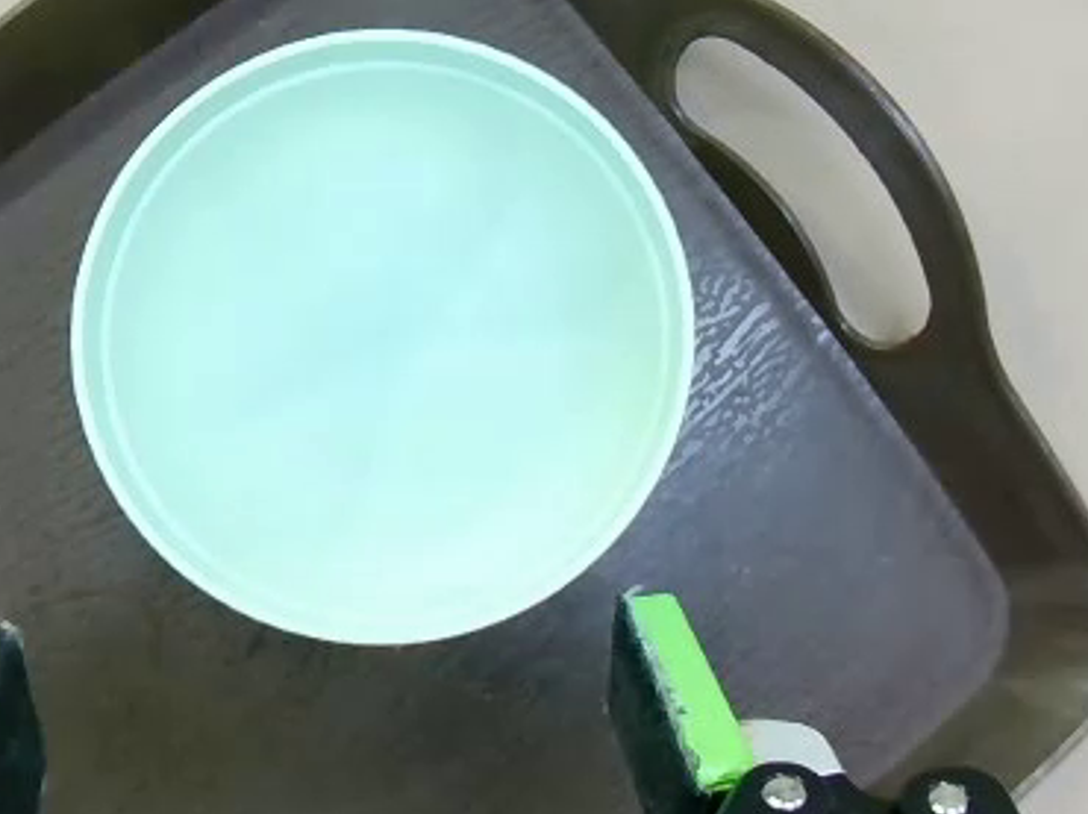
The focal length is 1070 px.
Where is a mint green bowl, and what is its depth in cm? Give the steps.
Position in the image: (380, 336)
Endpoints: (72, 337), (692, 337)
Span in the image = 692 - 72 = 620 px
True span ≈ 11.3 cm
Depth = focal length · true span / span in the image = 1070 · 11.3 / 620 = 19.5 cm
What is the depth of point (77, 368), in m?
0.19
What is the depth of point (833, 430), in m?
0.24
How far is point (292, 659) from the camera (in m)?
0.24
